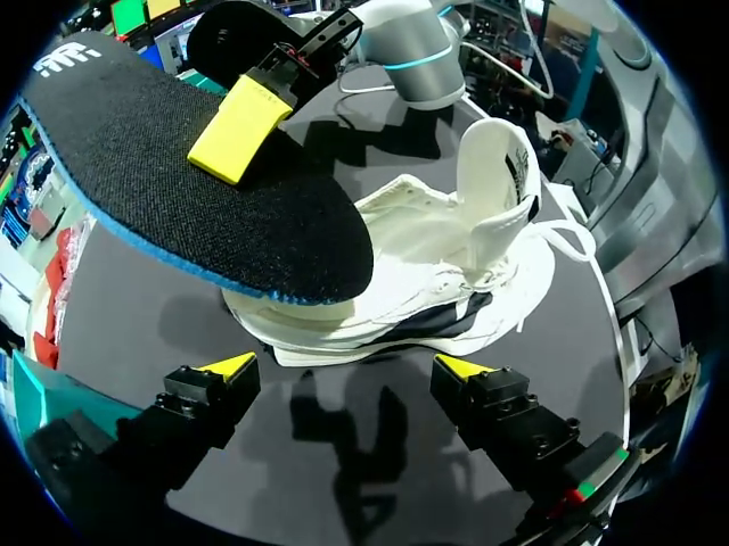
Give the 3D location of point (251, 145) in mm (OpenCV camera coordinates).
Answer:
(-37, -45, 71)

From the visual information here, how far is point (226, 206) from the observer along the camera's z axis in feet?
0.219

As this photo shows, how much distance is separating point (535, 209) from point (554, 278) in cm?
24.8

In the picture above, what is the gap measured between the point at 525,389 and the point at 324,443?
16.5 centimetres

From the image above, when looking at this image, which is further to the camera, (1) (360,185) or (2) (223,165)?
(1) (360,185)

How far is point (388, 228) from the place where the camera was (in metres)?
0.159

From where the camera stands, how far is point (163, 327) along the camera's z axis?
8.05 inches

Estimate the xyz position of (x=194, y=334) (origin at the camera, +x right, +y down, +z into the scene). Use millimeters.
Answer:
(-168, 65, 203)

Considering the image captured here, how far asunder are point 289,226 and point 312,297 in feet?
0.090

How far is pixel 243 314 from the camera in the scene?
12.6cm

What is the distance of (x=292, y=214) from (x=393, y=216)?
78 mm

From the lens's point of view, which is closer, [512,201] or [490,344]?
[512,201]

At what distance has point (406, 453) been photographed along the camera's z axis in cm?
15.6

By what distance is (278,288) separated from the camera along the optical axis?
7.3cm

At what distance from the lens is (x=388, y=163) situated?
1.059ft

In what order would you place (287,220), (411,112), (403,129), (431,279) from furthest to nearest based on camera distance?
(411,112)
(403,129)
(431,279)
(287,220)

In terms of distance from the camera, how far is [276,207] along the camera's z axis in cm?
8.4
